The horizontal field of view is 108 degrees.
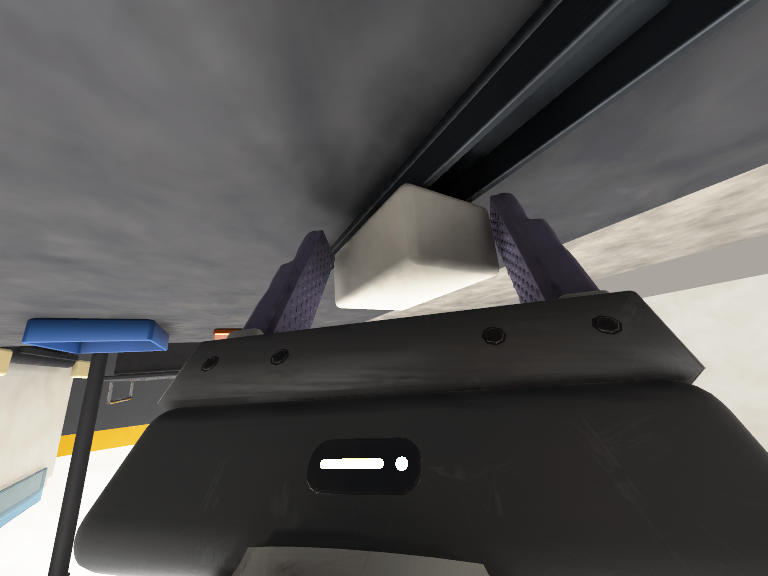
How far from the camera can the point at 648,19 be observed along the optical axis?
0.07 m

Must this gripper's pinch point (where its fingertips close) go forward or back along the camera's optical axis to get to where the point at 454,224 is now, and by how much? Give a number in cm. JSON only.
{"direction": "back", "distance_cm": 3.4}

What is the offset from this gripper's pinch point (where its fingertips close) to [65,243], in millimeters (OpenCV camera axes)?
(-210, 3, 25)

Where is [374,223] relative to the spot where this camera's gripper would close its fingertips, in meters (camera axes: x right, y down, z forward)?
(-0.015, 0.002, -0.024)

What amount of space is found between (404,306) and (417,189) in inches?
3.15

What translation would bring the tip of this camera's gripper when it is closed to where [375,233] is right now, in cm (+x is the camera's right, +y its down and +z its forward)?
(-1.5, 0.7, -2.5)

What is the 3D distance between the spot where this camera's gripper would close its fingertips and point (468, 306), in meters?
4.81

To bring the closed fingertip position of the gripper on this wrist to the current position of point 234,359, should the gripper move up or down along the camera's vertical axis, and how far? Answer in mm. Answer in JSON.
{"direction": "down", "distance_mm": 50}

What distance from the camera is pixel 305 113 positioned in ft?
0.33

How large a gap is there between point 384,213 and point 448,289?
0.166 feet

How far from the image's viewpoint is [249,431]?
0.06m

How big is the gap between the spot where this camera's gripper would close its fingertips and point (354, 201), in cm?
3.3

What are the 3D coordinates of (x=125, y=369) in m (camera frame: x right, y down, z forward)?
(-1.638, 0.516, 1.763)

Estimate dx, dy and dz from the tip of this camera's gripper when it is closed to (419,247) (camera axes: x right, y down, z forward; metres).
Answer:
(0.002, 0.016, -0.048)

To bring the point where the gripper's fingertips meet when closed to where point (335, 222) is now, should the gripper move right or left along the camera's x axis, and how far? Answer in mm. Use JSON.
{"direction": "left", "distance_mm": 42}

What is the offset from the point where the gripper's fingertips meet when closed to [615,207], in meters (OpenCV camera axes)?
(0.143, -0.023, 0.036)

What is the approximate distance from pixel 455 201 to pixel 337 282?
0.257 ft

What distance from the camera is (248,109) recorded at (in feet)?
0.32

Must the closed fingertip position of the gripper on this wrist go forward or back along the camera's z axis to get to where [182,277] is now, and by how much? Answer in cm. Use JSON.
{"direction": "forward", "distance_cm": 9.7}

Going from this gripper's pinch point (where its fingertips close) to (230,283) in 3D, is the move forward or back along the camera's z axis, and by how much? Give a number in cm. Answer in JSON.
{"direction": "forward", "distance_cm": 12.2}
